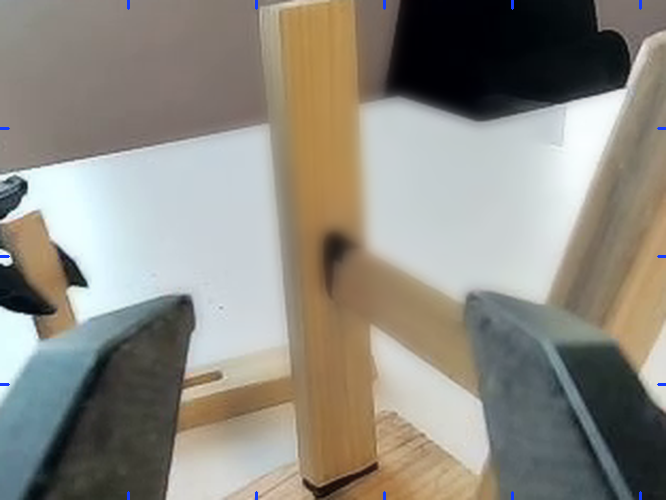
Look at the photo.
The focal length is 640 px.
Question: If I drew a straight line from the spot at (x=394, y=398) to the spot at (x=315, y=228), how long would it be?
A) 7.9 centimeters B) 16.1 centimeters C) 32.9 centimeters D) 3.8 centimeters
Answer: B

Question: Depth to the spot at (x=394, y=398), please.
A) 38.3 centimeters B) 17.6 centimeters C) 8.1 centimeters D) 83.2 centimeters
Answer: A

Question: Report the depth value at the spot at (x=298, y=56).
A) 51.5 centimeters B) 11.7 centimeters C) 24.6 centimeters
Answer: C

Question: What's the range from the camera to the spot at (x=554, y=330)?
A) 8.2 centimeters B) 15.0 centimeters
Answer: A

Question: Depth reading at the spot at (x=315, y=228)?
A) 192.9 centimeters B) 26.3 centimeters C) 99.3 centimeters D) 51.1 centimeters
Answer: B

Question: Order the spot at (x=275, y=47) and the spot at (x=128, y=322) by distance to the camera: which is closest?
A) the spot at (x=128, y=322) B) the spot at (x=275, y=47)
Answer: A

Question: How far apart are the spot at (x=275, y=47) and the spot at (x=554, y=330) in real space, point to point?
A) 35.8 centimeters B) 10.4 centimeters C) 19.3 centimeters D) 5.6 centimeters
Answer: C

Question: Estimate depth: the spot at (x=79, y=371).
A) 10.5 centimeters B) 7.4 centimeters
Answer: B

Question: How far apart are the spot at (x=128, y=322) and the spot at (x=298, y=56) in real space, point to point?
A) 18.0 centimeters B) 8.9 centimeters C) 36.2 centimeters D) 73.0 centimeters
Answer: A

